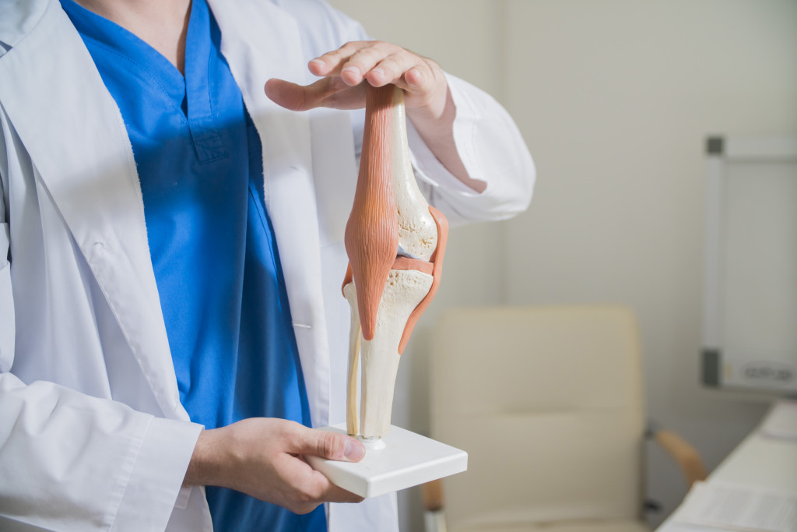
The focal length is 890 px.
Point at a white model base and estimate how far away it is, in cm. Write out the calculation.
Pixel: (393, 464)
Edges: (314, 469), (466, 456)
Apparent size = sqrt((466 - 314)^2 + (469 - 456)^2) = 153 px
True size: about 13.5 cm
Depth = focal length * true size / apparent size = 890 * 13.5 / 153 = 78.5 cm
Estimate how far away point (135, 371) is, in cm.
87.2
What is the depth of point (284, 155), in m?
0.947
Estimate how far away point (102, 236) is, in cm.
86.1
